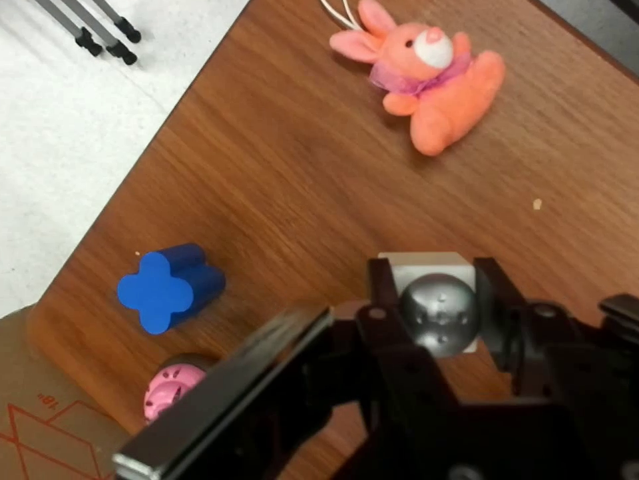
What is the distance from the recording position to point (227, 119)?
28.4cm

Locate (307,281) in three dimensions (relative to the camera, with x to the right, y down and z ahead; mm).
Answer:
(-6, 24, 282)

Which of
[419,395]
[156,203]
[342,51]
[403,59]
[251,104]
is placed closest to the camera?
[419,395]

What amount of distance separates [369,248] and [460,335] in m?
0.131

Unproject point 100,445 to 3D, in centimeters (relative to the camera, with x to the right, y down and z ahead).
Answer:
(-14.6, 13.7, 33.7)

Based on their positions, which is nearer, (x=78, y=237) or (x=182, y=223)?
(x=182, y=223)

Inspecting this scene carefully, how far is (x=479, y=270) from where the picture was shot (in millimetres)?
151

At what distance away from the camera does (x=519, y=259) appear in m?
0.251

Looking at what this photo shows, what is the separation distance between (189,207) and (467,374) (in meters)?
0.187

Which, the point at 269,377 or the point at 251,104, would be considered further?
the point at 251,104

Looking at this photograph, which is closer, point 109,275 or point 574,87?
point 574,87

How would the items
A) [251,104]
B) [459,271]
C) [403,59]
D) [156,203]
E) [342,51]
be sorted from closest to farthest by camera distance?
[459,271] → [403,59] → [342,51] → [251,104] → [156,203]

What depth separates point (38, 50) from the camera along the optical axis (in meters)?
1.195

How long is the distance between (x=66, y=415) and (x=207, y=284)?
15.5 centimetres

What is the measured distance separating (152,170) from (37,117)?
1.100 metres

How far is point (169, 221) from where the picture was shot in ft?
0.984

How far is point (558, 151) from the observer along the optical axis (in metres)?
0.242

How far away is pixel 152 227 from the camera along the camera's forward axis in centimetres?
30.3

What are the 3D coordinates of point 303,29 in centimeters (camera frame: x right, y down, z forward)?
(-0.8, -11.5, 26.8)

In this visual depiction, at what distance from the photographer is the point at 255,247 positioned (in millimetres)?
288

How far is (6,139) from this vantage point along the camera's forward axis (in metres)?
1.231

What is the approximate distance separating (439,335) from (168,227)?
0.677 ft

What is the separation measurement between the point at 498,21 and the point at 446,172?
0.262 feet
